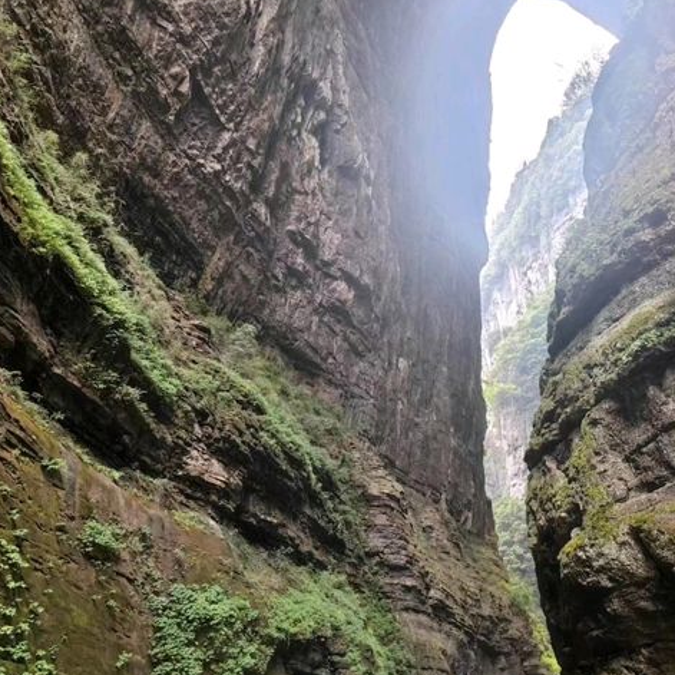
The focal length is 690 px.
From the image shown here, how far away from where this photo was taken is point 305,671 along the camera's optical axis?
15.1 metres

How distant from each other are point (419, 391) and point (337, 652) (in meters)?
17.8

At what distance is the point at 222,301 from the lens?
20.6m

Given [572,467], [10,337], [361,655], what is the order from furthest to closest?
[361,655] → [572,467] → [10,337]

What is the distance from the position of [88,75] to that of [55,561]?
11706mm

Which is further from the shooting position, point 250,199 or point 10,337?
point 250,199

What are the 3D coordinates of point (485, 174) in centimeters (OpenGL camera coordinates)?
(1227, 1357, -5658)

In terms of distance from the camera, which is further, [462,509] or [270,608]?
[462,509]

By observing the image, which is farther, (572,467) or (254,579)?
(254,579)

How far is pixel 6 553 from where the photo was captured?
838 centimetres

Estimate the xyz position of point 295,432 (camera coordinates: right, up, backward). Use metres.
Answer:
(-1.17, -2.69, -19.84)

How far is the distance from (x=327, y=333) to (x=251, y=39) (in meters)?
10.4

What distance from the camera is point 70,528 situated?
9.92 metres

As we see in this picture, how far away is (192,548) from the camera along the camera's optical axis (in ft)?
42.4

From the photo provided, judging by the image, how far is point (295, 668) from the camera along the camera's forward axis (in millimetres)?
14875

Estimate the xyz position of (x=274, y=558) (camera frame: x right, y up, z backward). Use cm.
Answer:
(-148, -524, -1663)

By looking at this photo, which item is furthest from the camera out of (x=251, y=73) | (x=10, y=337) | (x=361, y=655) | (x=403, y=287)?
(x=403, y=287)

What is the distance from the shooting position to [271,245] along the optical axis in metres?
22.9

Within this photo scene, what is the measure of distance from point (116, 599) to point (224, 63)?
1528 cm

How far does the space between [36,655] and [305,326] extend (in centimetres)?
1690

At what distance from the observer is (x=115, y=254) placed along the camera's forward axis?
15151 mm

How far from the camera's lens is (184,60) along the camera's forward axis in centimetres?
1891

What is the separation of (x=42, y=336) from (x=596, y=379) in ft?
30.7
